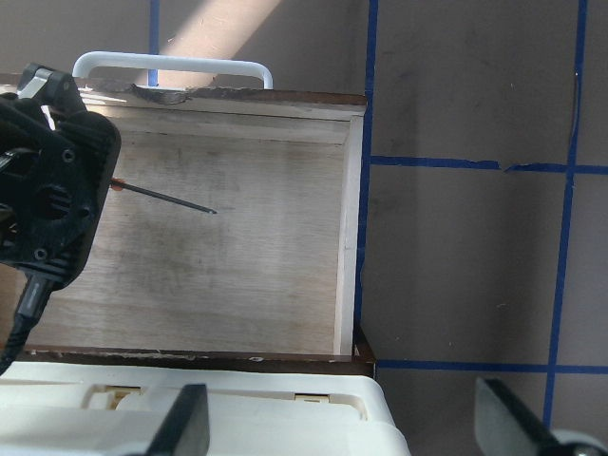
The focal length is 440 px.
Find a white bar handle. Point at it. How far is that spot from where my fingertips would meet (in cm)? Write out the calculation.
Where the fingertips would meet: pixel (338, 388), depth ≈ 16.0 cm
White bar handle: pixel (93, 59), depth ≈ 36.1 cm
Forward = object depth − fingertip depth = 36.1 − 16.0 = 20.1 cm
Right of the fingertips ≈ -18.6 cm
Down from the fingertips ≈ -19.8 cm
Total distance = √(forward² + right² + down²) = √(20.1² + (-18.6)² + (-19.8)²) = 33.8 cm
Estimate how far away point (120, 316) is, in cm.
38.1
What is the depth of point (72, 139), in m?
0.235
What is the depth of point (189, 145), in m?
0.395
